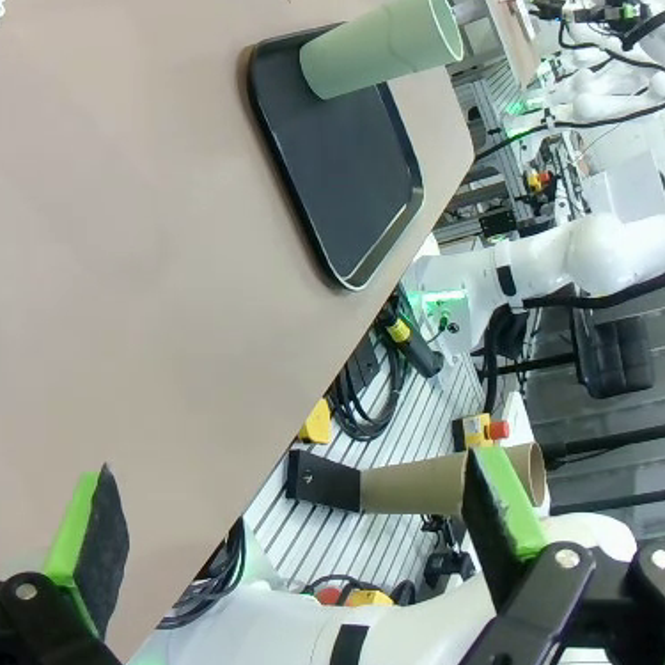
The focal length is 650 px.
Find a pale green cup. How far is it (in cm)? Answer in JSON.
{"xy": [408, 36], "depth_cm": 58.2}
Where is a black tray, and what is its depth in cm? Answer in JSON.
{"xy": [344, 155], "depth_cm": 70.8}
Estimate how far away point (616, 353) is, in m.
3.22
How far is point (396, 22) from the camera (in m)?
0.58
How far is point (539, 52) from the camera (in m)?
2.96
